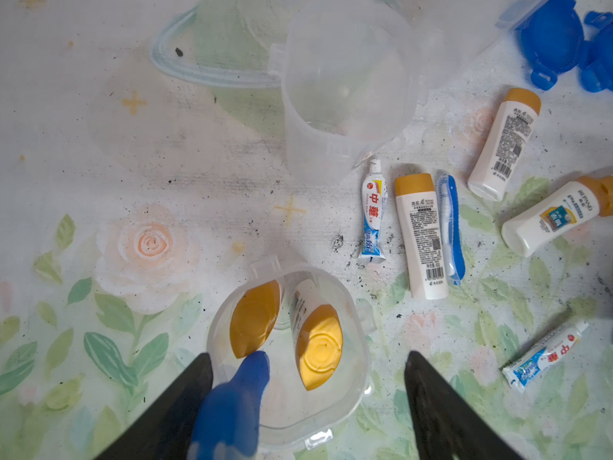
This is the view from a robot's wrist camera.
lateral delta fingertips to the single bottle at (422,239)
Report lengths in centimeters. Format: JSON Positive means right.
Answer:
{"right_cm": 10.8}
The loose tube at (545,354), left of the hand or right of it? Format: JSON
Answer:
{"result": "right"}
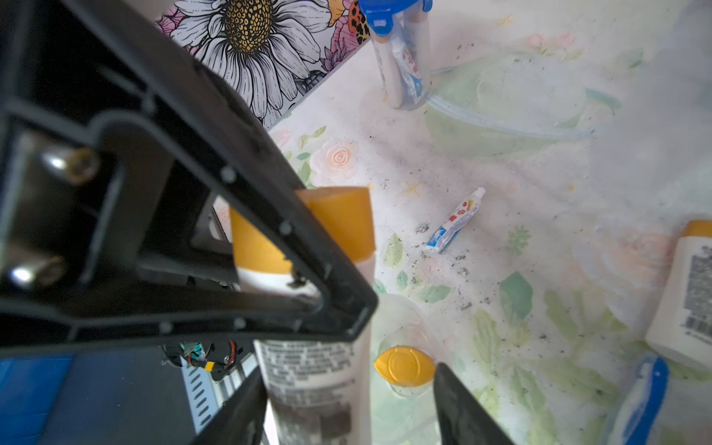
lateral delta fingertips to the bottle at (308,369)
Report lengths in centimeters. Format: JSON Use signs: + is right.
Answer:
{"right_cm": -1.2}
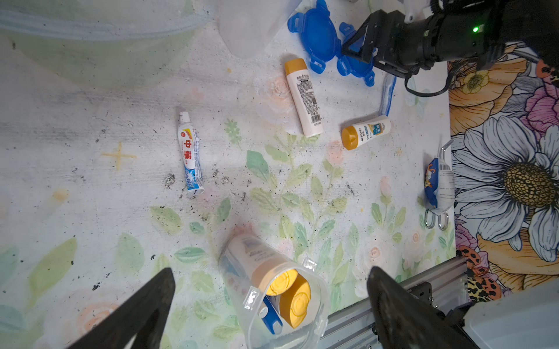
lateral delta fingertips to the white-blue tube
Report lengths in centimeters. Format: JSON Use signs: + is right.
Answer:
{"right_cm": -10.3}
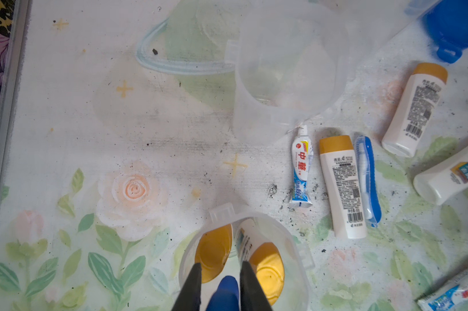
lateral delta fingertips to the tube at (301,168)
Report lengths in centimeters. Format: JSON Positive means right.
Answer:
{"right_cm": 9.8}
